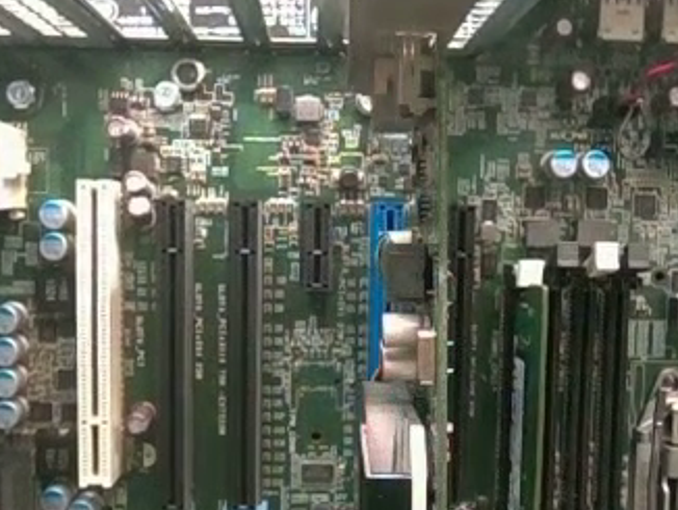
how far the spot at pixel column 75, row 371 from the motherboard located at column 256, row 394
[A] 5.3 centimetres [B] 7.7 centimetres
[A]
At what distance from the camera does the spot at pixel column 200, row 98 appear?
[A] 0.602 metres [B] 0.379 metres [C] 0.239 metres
[C]
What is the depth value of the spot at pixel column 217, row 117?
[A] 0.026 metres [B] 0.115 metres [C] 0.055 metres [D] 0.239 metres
[D]
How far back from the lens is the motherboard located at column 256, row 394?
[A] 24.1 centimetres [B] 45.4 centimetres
[A]
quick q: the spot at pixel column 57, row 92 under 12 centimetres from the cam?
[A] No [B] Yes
[A]
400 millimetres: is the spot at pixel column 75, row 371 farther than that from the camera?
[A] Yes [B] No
[B]
